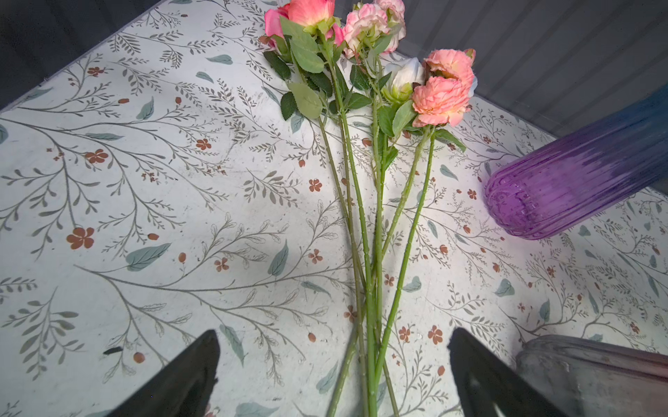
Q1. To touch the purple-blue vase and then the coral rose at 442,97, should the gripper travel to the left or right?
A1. Left.

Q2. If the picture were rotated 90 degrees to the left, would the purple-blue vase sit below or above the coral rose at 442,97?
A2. Above.

